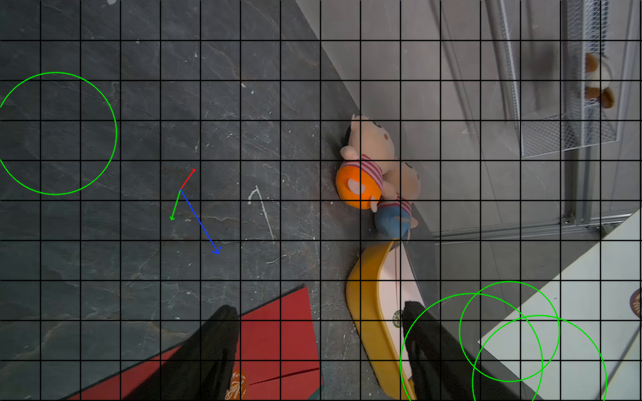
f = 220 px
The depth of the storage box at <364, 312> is 33.1cm.
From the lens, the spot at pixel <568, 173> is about 61.8cm away.
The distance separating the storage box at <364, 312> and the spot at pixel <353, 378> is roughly 9.8cm.
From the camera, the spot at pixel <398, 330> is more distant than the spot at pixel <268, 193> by 10.6cm.
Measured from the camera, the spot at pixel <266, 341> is 24.0cm away.
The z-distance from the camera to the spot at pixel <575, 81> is 38.7cm.
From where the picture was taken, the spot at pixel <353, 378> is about 33.8cm away.
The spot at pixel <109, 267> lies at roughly 16.1cm from the camera.
